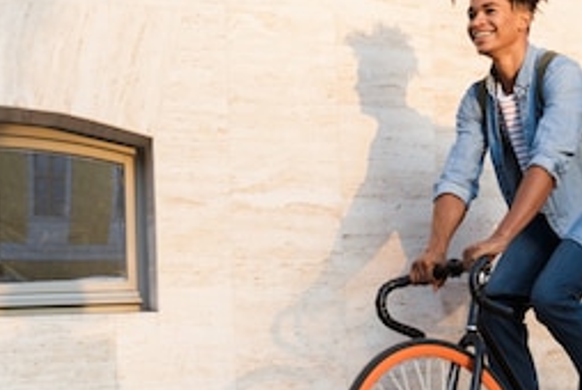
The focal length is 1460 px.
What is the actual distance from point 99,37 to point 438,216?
187cm

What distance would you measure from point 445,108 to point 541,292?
2.04 m

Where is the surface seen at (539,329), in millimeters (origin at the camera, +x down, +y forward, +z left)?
(659, 7138, -1222)

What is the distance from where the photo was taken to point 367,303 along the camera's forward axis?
21.5 ft

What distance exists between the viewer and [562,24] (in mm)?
7425

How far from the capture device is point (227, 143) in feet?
21.1

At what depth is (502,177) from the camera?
5.50 m

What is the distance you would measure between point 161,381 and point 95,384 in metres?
0.29

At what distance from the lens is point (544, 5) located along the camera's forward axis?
7274 mm

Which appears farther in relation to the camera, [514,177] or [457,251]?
[457,251]

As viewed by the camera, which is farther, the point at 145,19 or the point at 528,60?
the point at 145,19

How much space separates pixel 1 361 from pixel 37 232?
67cm

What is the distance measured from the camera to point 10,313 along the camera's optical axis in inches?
247

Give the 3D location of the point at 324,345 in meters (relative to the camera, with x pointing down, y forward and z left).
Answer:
(0.67, 6.45, -0.15)

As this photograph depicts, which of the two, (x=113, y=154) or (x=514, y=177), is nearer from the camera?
(x=514, y=177)

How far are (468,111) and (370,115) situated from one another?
4.35 ft

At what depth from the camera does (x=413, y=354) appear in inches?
183

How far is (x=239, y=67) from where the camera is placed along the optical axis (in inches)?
255

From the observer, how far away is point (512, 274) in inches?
209

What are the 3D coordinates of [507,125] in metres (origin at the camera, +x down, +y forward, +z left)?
(-0.26, 5.31, -0.79)

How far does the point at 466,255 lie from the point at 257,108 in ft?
6.21
